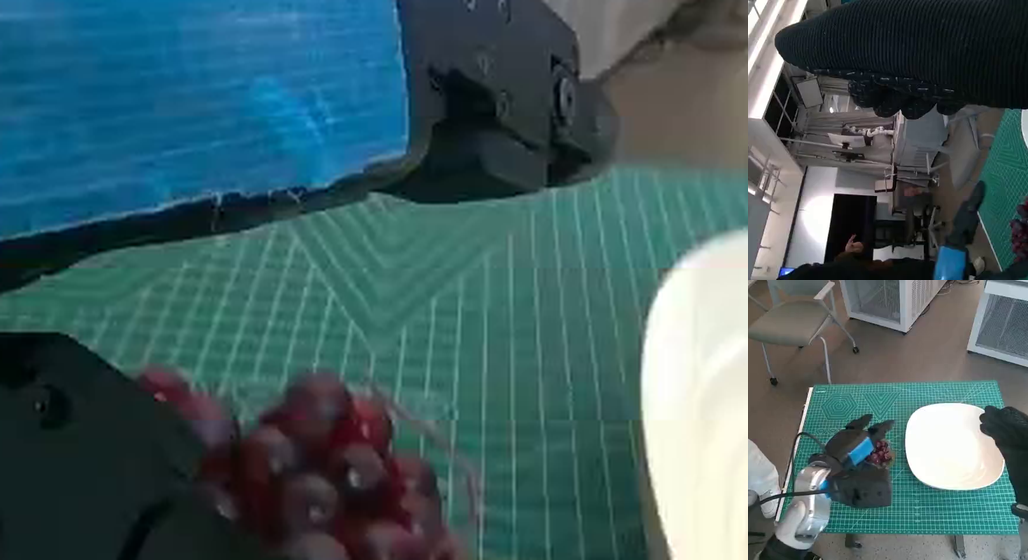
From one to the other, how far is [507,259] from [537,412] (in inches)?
3.61

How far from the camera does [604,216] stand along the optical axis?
42.1cm

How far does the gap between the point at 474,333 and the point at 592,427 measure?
0.198 feet

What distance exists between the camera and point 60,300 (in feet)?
1.15

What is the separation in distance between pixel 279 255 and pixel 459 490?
0.14 metres

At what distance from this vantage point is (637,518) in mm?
275

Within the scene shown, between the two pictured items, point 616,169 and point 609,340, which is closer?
point 609,340

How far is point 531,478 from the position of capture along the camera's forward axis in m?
0.29

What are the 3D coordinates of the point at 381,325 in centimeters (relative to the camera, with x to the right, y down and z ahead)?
(0.3, 1.8, 34.6)

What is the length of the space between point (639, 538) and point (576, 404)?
5.9 centimetres

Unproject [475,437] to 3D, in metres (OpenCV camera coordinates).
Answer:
(0.034, 0.052, 0.301)

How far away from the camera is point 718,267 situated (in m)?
0.28

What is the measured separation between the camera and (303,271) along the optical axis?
373mm

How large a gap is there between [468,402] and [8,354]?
24.3 centimetres

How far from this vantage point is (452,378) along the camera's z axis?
324 mm

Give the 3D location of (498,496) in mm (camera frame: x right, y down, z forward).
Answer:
(38, 67, 280)

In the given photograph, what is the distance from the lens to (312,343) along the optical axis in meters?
0.34

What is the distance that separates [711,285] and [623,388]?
2.46 inches

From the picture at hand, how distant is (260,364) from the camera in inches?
12.79
